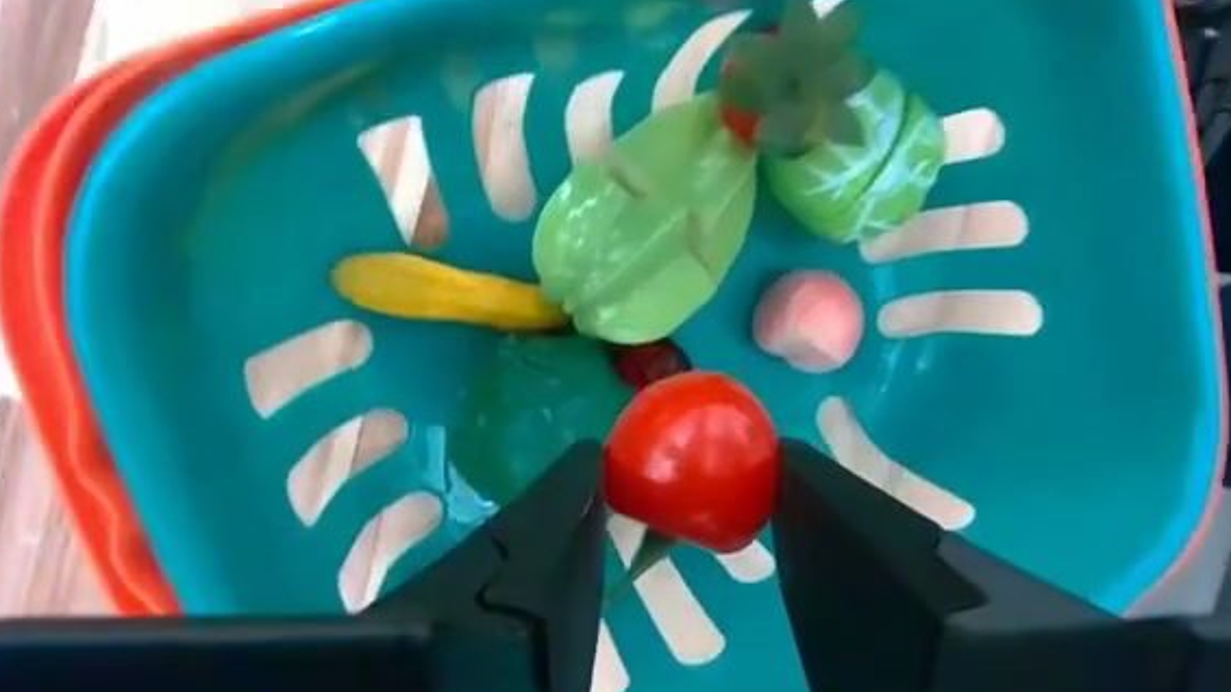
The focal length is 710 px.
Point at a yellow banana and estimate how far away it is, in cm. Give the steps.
Pixel: (451, 294)
Edge pixels: (445, 321), (451, 267)
Size in pixels = sqrt((451 - 445)**2 + (321 - 267)**2) = 54 px
Real size ~ 1.5 cm
Distance = focal length * real size / size in pixels = 710 * 1.5 / 54 = 19.7 cm
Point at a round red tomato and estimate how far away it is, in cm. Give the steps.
Pixel: (692, 462)
Edge pixels: (669, 377), (709, 551)
Size in pixels = sqrt((709 - 669)**2 + (551 - 377)**2) = 179 px
Real size ~ 2.5 cm
Distance = focal length * real size / size in pixels = 710 * 2.5 / 179 = 9.9 cm
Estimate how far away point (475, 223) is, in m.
0.207
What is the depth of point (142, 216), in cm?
11.0
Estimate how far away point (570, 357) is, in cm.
18.9
